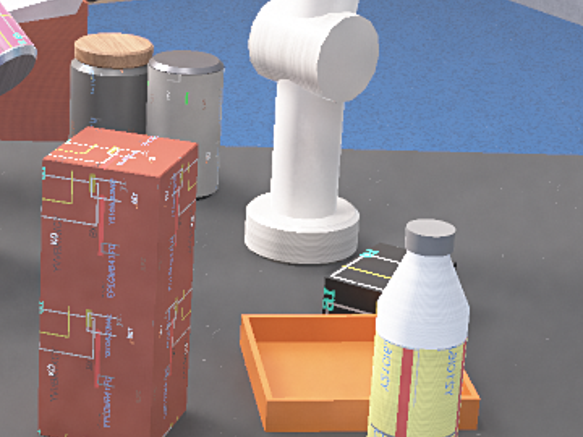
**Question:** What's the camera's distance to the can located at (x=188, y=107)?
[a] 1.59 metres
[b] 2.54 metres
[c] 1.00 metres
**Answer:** [a] 1.59 metres

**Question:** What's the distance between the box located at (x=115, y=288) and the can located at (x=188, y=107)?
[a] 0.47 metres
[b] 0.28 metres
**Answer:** [a] 0.47 metres

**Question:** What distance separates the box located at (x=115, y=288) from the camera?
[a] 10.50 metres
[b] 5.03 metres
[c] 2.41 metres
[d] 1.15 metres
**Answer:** [d] 1.15 metres

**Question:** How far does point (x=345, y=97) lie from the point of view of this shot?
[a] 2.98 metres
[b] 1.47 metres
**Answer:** [b] 1.47 metres

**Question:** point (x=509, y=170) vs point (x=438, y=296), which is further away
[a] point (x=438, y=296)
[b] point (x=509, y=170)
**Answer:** [b] point (x=509, y=170)

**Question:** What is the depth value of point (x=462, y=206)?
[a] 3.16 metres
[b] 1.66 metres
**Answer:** [b] 1.66 metres

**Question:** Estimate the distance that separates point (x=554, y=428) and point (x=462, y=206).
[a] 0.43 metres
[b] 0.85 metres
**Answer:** [a] 0.43 metres

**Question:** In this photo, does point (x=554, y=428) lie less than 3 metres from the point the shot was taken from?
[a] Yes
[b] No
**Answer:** [a] Yes

